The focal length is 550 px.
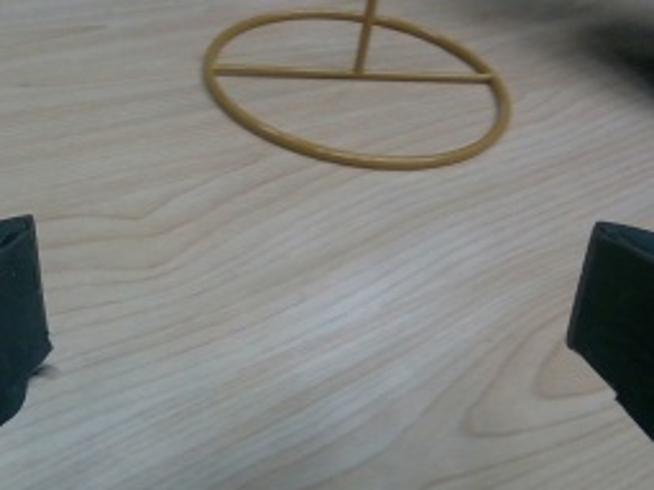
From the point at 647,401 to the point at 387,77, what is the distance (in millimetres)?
239

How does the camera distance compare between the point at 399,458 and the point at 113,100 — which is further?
the point at 113,100

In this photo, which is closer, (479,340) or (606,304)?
(606,304)

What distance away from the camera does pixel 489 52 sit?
345 mm

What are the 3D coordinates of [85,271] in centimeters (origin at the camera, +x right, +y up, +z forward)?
(-7.9, -0.9, 17.2)

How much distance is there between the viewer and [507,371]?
0.574 feet

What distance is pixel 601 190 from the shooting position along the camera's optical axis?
0.255m

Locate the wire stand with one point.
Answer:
(361, 90)

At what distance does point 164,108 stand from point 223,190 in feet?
0.210

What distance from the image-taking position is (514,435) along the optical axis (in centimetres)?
16.0

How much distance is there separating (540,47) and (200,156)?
245mm

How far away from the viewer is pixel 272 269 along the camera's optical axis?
18.7cm

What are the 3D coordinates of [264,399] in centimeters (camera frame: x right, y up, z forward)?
(-1.8, -4.2, 15.3)

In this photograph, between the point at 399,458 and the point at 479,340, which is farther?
the point at 479,340

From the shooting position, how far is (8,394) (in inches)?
2.89

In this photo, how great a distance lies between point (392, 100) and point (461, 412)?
169 mm

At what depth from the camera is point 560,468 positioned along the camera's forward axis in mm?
156

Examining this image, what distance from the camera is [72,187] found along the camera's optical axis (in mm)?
199
